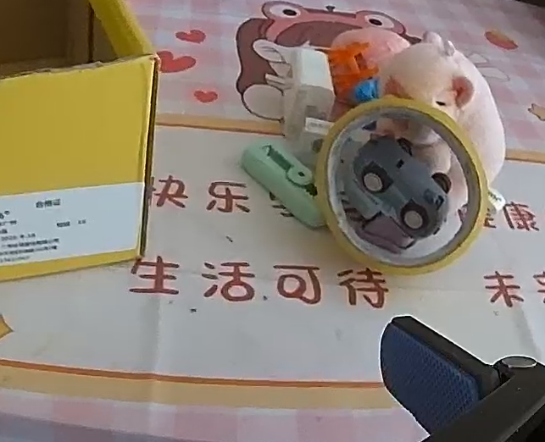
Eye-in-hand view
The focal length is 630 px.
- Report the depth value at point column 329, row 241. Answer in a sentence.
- Point column 329, row 241 appears at a camera distance of 356 millimetres.
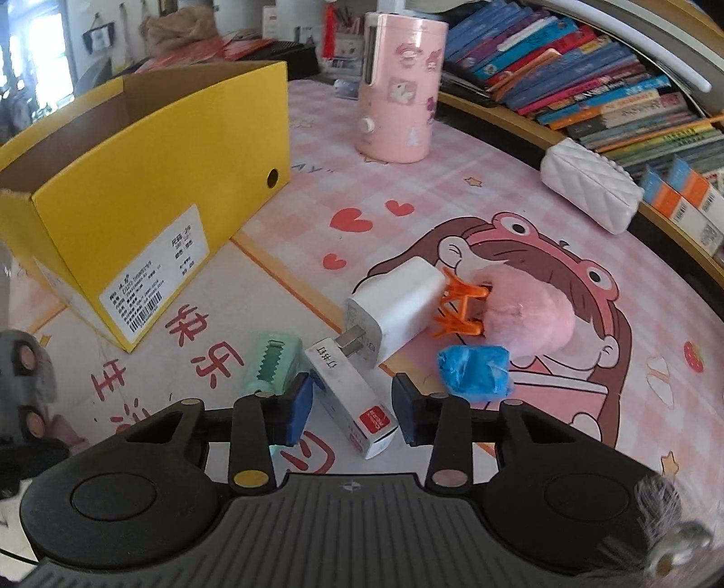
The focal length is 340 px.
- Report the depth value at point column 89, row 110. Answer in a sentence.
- Point column 89, row 110 appears at a camera distance of 244 millimetres.
